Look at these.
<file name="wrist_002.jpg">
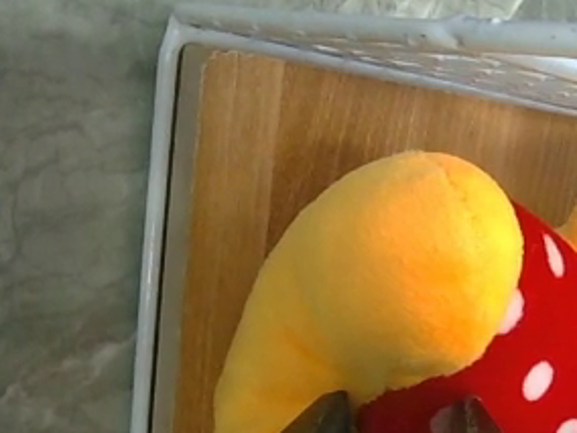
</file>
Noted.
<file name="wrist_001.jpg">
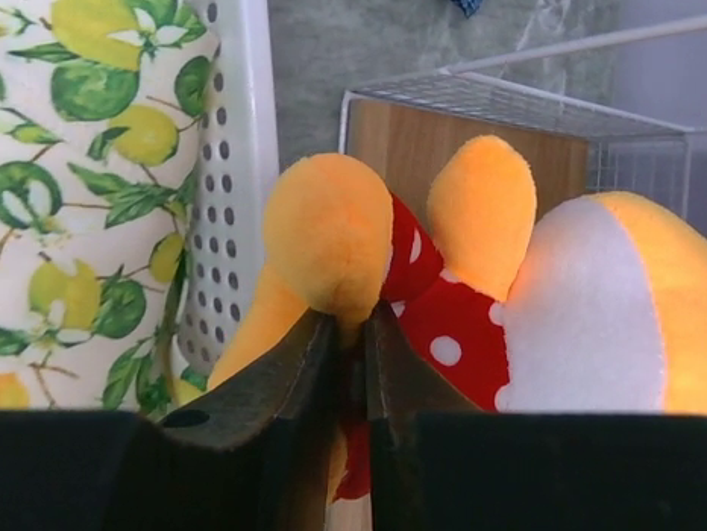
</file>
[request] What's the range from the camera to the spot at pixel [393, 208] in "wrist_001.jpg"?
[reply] Judging by eye, the spot at pixel [393, 208] in "wrist_001.jpg" is 13 cm from the camera.
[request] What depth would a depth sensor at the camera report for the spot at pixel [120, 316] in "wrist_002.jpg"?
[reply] The z-distance from the camera to the spot at pixel [120, 316] in "wrist_002.jpg" is 18 cm.
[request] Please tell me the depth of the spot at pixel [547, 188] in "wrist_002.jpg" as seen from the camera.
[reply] Relative to the camera, the spot at pixel [547, 188] in "wrist_002.jpg" sits at a depth of 24 cm.
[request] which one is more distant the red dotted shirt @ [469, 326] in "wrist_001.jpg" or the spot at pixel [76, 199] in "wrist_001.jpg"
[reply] Between the red dotted shirt @ [469, 326] in "wrist_001.jpg" and the spot at pixel [76, 199] in "wrist_001.jpg", the greater distance from the camera belongs to the spot at pixel [76, 199] in "wrist_001.jpg".
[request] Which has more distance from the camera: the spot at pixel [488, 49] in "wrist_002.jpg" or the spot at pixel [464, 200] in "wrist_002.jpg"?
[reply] Of the spot at pixel [464, 200] in "wrist_002.jpg" and the spot at pixel [488, 49] in "wrist_002.jpg", the one with the larger depth is the spot at pixel [464, 200] in "wrist_002.jpg".
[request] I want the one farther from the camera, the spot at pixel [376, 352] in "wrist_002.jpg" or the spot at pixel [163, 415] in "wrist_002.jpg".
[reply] Of the spot at pixel [376, 352] in "wrist_002.jpg" and the spot at pixel [163, 415] in "wrist_002.jpg", the more remote from the camera is the spot at pixel [163, 415] in "wrist_002.jpg".
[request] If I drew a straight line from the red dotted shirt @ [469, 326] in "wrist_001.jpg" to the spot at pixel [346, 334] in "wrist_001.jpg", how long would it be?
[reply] The direct distance between the red dotted shirt @ [469, 326] in "wrist_001.jpg" and the spot at pixel [346, 334] in "wrist_001.jpg" works out to 3 cm.
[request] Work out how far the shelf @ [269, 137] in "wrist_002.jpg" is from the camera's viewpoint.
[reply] The camera is separated from the shelf @ [269, 137] in "wrist_002.jpg" by 18 cm.
